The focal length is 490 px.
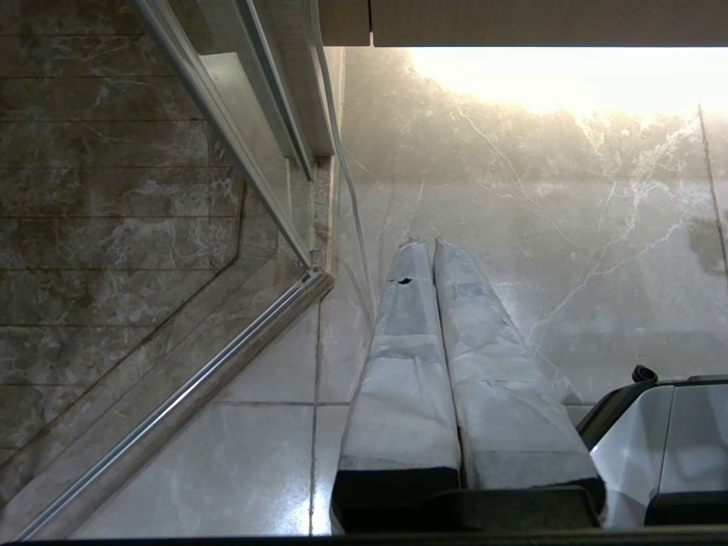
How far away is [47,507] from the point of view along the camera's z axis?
1.960ft

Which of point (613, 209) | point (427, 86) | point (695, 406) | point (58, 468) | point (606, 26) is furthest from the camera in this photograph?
point (427, 86)

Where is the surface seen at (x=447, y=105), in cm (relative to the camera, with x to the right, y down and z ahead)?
(12.8, -25.6, 75.4)

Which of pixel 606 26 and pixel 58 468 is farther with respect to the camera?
pixel 58 468

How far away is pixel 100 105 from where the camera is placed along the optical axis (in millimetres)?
771

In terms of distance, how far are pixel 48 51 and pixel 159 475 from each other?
2.208ft

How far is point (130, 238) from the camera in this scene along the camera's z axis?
2.305ft

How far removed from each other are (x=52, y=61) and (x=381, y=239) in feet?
1.947

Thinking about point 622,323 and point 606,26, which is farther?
point 622,323

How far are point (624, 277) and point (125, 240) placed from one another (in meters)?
0.696

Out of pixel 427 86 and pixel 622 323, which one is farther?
pixel 427 86

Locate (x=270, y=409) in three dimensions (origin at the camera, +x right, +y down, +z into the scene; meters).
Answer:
(-0.122, 0.177, 0.642)

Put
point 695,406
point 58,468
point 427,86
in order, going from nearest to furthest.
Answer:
point 695,406 < point 58,468 < point 427,86

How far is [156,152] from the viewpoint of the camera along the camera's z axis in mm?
744

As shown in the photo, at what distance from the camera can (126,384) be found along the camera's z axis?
643mm

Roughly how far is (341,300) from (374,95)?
1.071 ft

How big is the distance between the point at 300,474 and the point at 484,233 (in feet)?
1.330

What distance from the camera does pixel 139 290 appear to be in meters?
0.677

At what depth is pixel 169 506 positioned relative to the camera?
0.615 metres

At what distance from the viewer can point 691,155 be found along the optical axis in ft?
2.328

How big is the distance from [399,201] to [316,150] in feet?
0.449

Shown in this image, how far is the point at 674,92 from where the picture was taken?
73.7 cm

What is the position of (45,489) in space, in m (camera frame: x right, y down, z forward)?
(-0.384, 0.261, 0.604)
